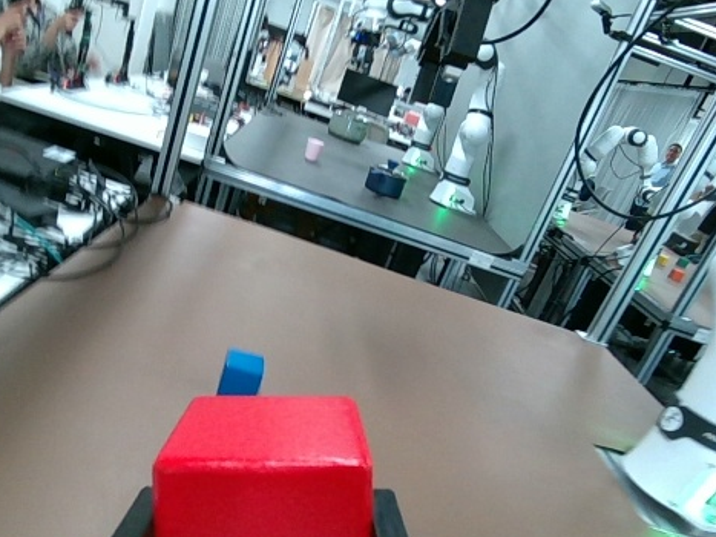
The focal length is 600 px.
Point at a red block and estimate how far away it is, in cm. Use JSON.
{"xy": [262, 488], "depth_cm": 13.5}
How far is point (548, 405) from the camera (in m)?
1.084
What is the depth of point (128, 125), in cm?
230.8
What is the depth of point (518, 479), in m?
0.827
